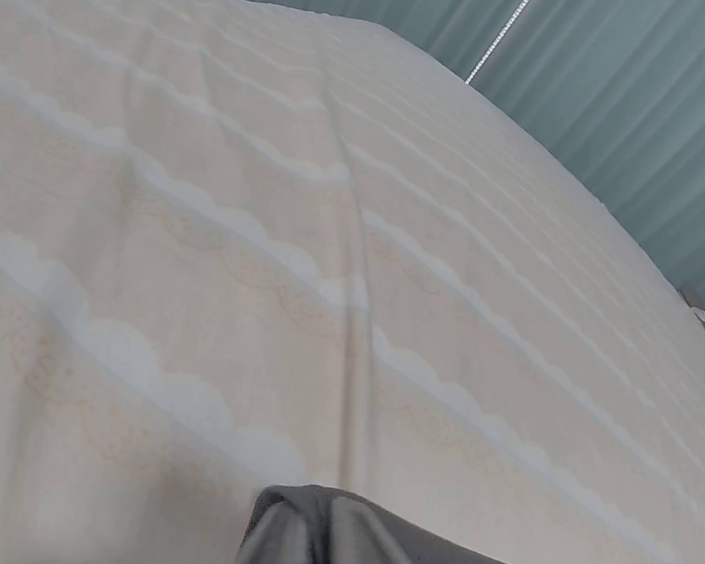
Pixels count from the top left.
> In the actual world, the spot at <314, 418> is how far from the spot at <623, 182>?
167.4 cm.
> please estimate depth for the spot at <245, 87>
25.5 cm.
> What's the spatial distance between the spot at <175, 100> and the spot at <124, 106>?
3.5 cm.
